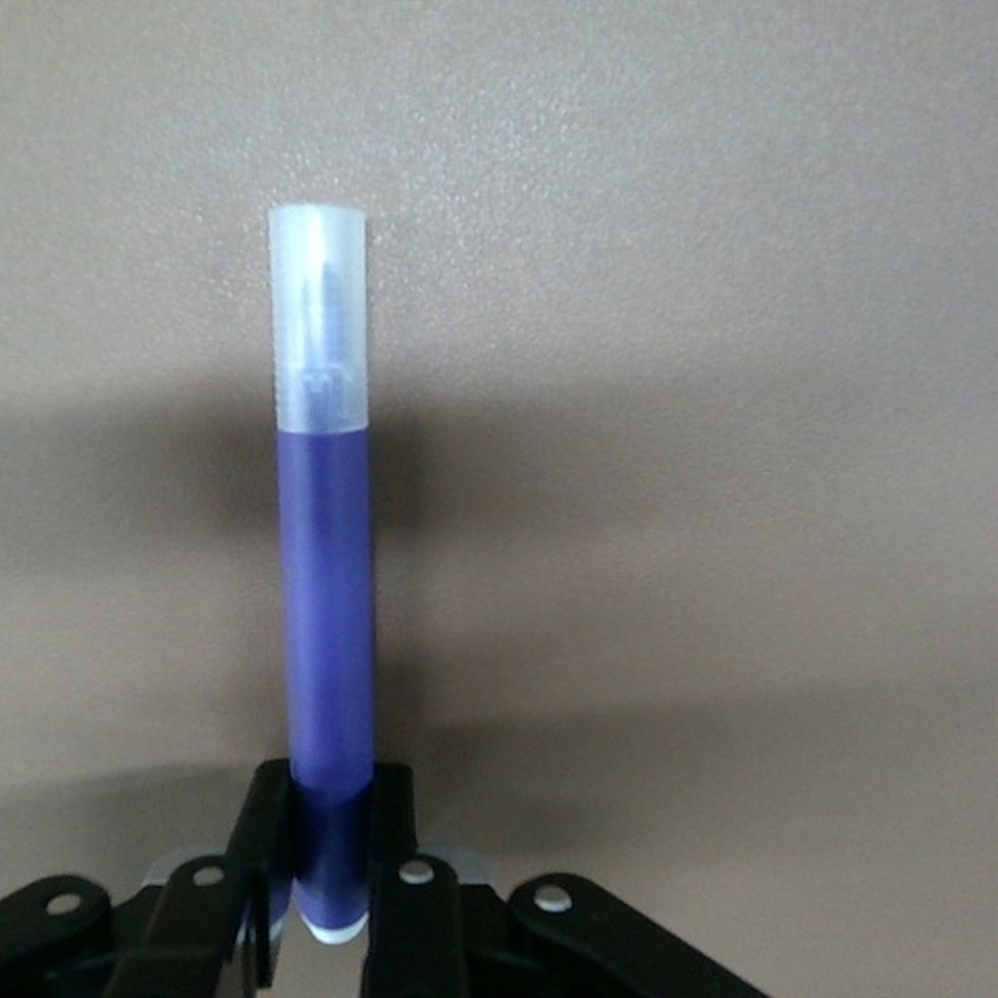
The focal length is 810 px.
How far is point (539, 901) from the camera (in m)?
0.109
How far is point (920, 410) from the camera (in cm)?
13.8
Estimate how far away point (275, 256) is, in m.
0.128
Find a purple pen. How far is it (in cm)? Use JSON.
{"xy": [317, 240], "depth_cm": 12.3}
